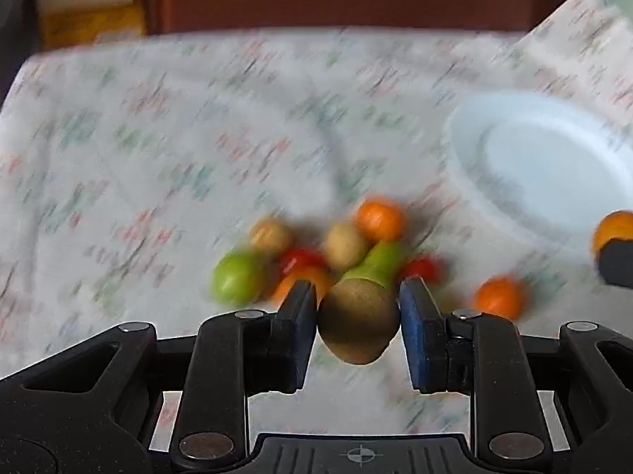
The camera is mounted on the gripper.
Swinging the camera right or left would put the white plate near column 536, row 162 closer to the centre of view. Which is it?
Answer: right
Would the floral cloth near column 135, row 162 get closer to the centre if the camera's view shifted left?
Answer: yes
